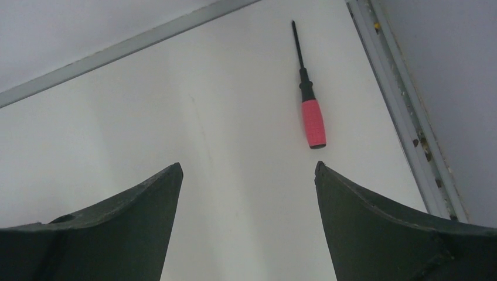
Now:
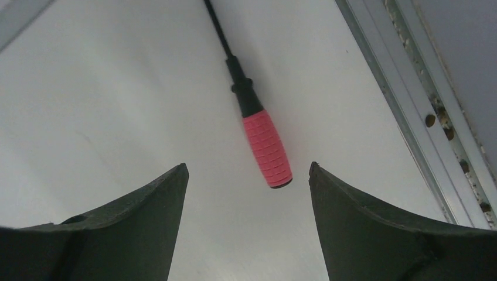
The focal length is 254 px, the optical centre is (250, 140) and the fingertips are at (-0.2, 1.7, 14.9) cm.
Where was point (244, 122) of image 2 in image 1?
[302, 104]
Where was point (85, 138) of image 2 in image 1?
[191, 98]
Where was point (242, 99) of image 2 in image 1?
[304, 92]
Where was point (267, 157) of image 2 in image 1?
[312, 126]
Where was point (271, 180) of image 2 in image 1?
[311, 141]
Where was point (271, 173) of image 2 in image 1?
[312, 137]
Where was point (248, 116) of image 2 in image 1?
[305, 101]
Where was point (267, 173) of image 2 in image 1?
[309, 137]
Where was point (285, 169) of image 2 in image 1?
[322, 136]
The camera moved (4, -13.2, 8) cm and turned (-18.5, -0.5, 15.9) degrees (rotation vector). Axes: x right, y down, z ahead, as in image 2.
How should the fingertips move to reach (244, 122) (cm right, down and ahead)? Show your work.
In image 1: (302, 104)
Lens distortion: small
Corrected for the turn = (302, 104) rotated by (18.5, 0.5, -15.9) degrees = (285, -2)
Disparity in y = -2 − 122 = -124 px
Pixels from centre = -2 − 140 = -142 px
Depth = (focal length × move down − pixels from centre × move ahead) / disparity = (254 × (-13.2) − (-142) × 8) / (-124) = (-3352.8 − (-1136)) / (-124) = -2216.8 / (-124) = 17.9 cm
Right of the camera = (x − centre x) × depth / focal length = (244 − 250) × 17.9 / 254 = -0.4 cm
Down from the camera = (y − centre y) × depth / focal length = (122 − 140) × 17.9 / 254 = -1.3 cm
From the fingertips = (right, down, depth) − fingertips = (-0.4, -1.3, 17.9) − (-0.2, 1.7, 14.9) = (-0.2, -3.0, 3.0) cm
Is that point where the fingertips would close? no
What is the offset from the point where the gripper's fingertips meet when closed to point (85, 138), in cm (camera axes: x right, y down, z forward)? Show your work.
In image 1: (191, 98)
Lens distortion: small
Corrected for the turn = (191, 98) rotated by (18.5, 0.5, -15.9) degrees = (165, 27)
Disparity in y = 27 − 138 = -111 px
Pixels from centre = 27 − 140 = -113 px
Depth = (focal length × move down − pixels from centre × move ahead) / disparity = (254 × (-13.2) − (-113) × 8) / (-111) = (-3352.8 − (-904)) / (-111) = -2448.8 / (-111) = 22.1 cm
Right of the camera ≈ -14.6 cm
Down from the camera ≈ -0.2 cm
From the fingertips = (right, down, depth) − fingertips = (-14.6, -0.2, 22.1) − (-0.2, 1.7, 14.9) = (-14.4, -1.9, 7.2) cm
Is that point where the fingertips would close? no
